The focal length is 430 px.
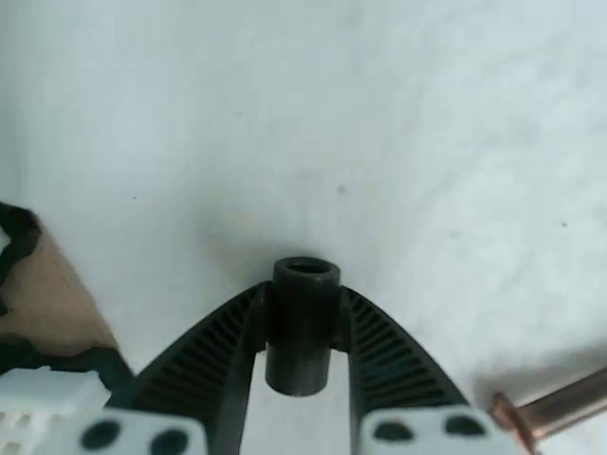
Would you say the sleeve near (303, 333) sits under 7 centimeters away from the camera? nope
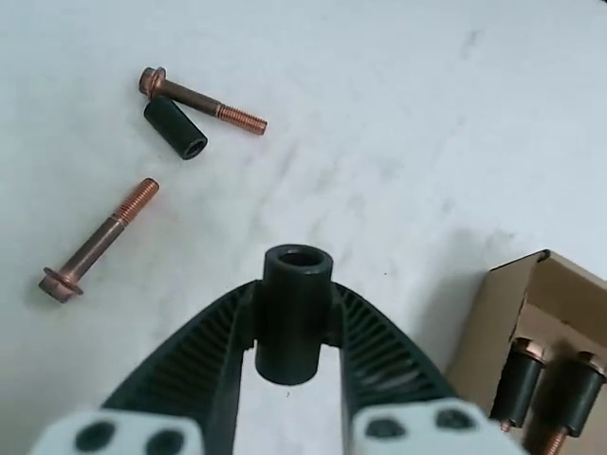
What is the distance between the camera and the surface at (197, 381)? about 9 centimeters
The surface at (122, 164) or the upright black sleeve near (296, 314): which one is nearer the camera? the upright black sleeve near (296, 314)
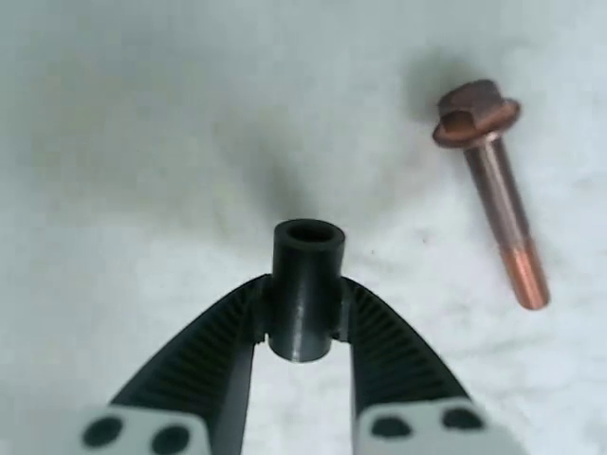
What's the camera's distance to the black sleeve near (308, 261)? about 11 centimeters
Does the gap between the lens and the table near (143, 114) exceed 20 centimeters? nope
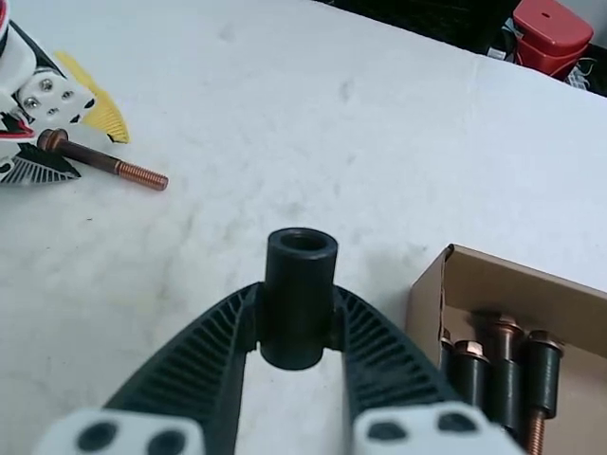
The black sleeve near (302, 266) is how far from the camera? about 12 centimeters
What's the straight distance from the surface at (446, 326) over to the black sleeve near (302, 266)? about 16 centimeters
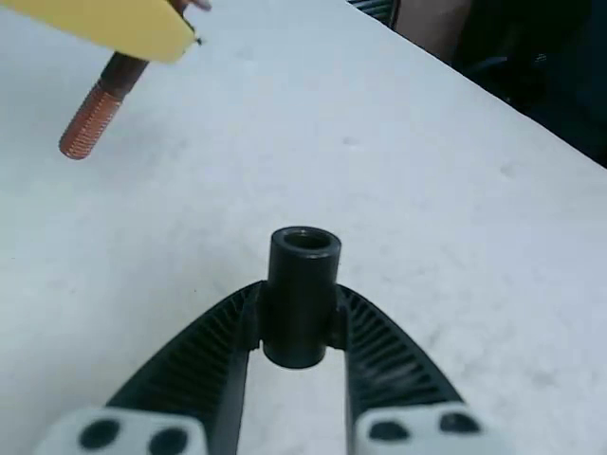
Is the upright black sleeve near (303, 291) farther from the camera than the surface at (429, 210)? nope
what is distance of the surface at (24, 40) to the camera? about 36 centimeters
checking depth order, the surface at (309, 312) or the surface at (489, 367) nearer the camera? the surface at (309, 312)
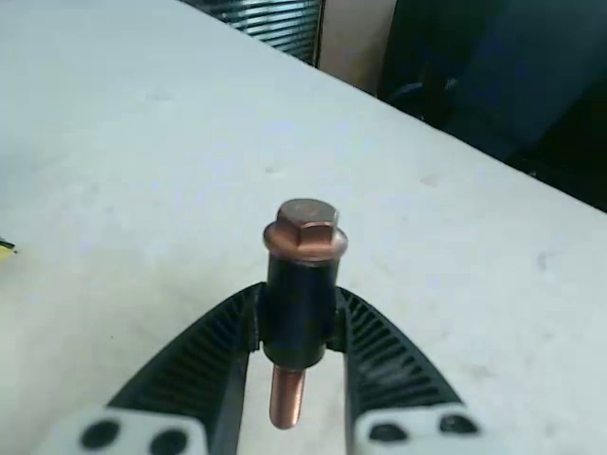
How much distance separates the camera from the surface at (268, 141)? about 39 centimeters
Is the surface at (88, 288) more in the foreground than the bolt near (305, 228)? nope
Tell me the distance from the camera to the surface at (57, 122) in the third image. about 12 centimeters
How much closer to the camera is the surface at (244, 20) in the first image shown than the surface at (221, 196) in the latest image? 21 centimeters
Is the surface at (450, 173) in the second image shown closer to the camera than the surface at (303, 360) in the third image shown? nope
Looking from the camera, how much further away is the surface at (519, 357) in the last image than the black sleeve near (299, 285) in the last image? about 16 centimeters
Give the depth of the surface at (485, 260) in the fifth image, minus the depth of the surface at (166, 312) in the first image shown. 17 centimeters
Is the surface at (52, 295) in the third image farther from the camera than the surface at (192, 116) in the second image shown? nope
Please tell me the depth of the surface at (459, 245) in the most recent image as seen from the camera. about 33 centimeters
